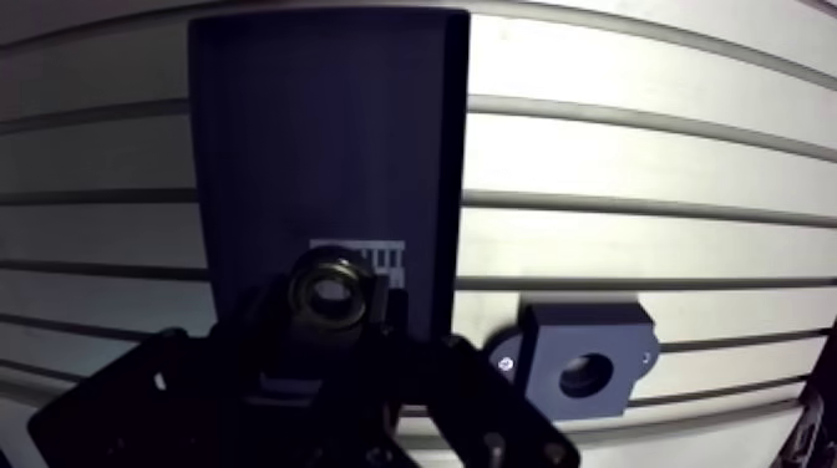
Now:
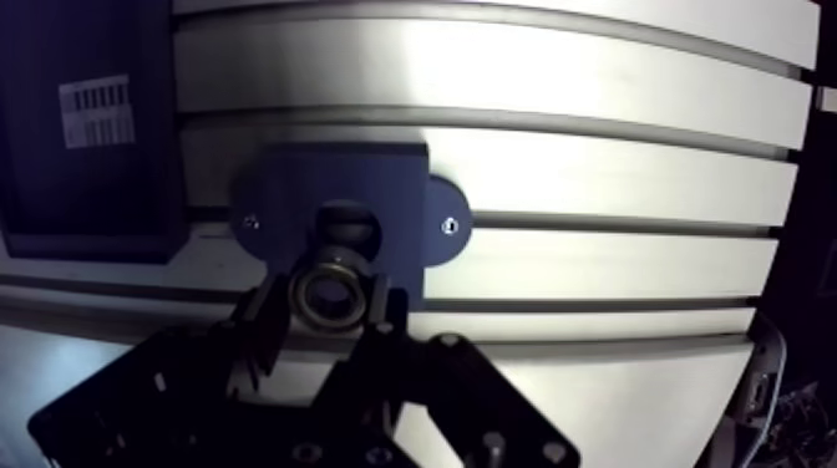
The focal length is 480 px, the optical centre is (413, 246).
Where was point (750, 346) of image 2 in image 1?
[800, 409]
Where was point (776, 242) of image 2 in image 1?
[825, 337]
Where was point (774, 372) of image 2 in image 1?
[813, 423]
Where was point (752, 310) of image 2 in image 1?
[803, 383]
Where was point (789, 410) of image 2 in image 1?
hidden
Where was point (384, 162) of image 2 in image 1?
[627, 328]
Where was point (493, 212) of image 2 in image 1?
[665, 341]
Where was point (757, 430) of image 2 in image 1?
[799, 464]
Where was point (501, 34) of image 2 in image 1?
[698, 226]
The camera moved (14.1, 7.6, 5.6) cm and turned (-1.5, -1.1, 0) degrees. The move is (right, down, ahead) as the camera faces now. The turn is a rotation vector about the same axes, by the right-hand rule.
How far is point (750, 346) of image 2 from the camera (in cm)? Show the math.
Match in image 1: (800, 409)
Lens distortion: too large to triangulate
Estimated depth: about 25.8 cm
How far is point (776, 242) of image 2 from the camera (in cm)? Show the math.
Match in image 1: (825, 337)
Lens distortion: too large to triangulate
Estimated depth: about 23.9 cm
